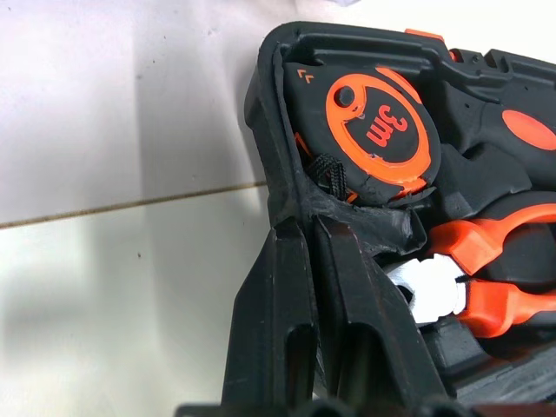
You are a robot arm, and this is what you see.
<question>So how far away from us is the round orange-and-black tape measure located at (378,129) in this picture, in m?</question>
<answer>0.116 metres</answer>
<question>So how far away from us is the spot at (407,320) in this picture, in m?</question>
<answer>0.061 metres</answer>
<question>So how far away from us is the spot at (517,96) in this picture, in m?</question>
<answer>0.154 metres</answer>
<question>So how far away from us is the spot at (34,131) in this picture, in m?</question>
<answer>0.112 metres</answer>
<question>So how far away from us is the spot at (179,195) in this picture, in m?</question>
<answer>0.121 metres</answer>
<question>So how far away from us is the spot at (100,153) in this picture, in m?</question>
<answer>0.117 metres</answer>
